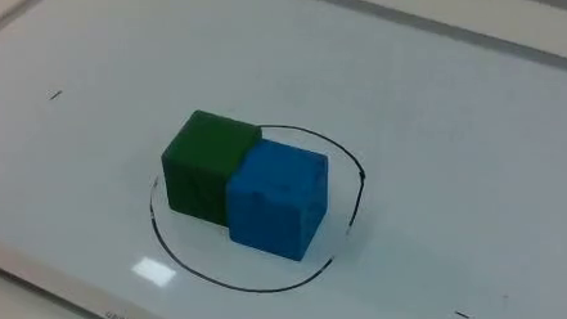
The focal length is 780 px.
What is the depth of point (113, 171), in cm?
55.9
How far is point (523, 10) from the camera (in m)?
0.692
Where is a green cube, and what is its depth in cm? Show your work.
Position in the image: (206, 166)
Edges: (185, 213), (223, 117)
Size in the image = √((223 - 185)² + (213 - 117)²) = 103 px
Physical size ≈ 6.7 cm
Distance = focal length · physical size / size in the image = 780 · 6.7 / 103 = 50.7 cm
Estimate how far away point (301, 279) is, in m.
0.489
